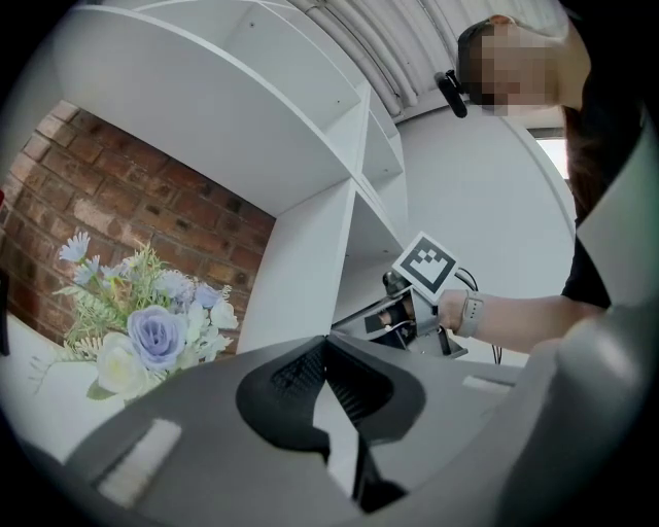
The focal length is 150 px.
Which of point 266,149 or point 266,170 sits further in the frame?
point 266,170

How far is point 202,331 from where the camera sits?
12.9 cm

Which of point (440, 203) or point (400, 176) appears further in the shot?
point (440, 203)

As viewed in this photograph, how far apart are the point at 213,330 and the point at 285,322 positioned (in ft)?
0.30

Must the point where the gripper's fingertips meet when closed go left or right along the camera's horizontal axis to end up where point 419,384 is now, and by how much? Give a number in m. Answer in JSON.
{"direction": "right", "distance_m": 0.028}

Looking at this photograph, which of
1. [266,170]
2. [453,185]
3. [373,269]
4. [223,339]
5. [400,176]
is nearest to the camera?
[223,339]

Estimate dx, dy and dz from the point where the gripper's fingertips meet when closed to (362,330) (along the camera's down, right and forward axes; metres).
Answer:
(0.031, 0.034, 0.068)

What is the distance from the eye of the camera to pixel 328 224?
21.2 cm

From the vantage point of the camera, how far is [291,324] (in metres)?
0.19

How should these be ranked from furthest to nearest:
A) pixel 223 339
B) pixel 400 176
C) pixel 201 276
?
pixel 400 176
pixel 201 276
pixel 223 339

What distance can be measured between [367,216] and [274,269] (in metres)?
0.20

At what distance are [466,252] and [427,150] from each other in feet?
2.63

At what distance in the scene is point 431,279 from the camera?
15.5 cm

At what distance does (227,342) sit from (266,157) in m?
0.26

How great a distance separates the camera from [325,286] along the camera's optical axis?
17.5 centimetres

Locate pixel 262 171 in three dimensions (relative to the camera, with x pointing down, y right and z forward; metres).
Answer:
(-0.156, -0.113, 0.233)

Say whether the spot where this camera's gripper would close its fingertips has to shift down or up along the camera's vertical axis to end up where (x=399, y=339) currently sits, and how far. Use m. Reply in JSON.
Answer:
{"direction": "down", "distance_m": 0.048}

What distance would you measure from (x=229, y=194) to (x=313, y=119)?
1.098 feet

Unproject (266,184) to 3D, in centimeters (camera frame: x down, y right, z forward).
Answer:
(-14.6, -11.7, 26.6)

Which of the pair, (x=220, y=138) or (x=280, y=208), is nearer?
(x=220, y=138)

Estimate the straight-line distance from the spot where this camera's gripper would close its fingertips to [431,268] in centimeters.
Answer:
13.0

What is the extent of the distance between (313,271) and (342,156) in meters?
0.17

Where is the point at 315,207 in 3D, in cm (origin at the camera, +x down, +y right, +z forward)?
(-9.3, -2.1, 25.5)

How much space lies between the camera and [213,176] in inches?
9.94

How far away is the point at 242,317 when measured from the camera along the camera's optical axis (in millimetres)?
367

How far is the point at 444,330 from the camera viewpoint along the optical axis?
0.523 feet

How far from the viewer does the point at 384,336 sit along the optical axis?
180 mm
